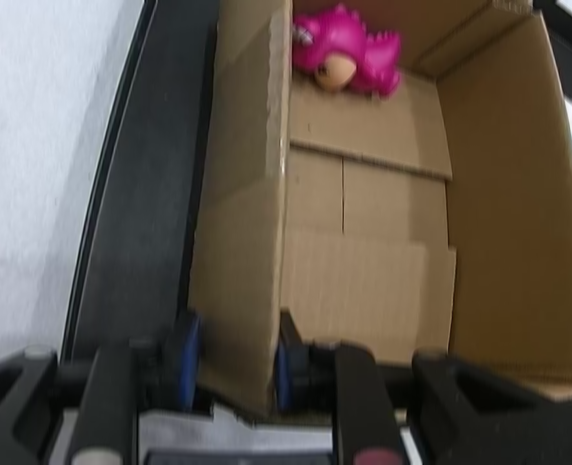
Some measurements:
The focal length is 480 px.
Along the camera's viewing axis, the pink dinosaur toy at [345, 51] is 22.9 cm out.
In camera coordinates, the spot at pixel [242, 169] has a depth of 15.8 cm.
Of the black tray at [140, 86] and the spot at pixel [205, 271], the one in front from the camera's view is the spot at pixel [205, 271].
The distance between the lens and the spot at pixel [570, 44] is 39.3 cm.
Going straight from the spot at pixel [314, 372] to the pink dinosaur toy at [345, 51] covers 17.6 cm.
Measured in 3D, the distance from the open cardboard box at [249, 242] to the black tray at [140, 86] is 12.6 cm.
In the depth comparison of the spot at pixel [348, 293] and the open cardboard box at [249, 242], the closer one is the open cardboard box at [249, 242].
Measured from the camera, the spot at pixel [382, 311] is 23.6 cm away.
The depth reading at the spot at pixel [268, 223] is 13.5 cm.
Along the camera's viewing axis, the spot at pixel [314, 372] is 10.3 cm out.
